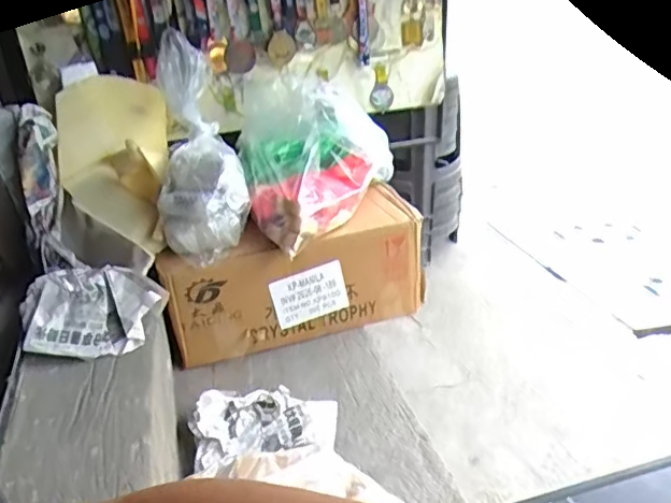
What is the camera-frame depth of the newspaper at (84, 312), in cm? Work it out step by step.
Edges: (21, 307), (166, 300)
Actual size across the line of sight ≈ 26.4 cm
Size in the image = √((166 - 21)² + (307 - 300)²) = 145 px
Focal length ≈ 610 px
Depth = focal length · actual size / size in the image = 610 · 26.4 / 145 = 111.1 cm
